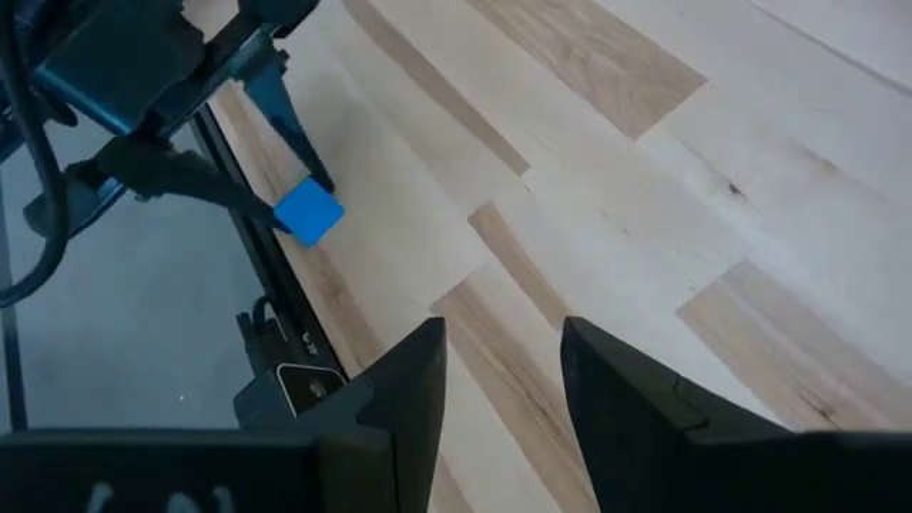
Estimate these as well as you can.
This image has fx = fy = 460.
I'd like the distance from the camera to the blue block.
Answer:
28.3cm
How wide should I open the fingers to get around the blue block?
Answer:
3.2cm
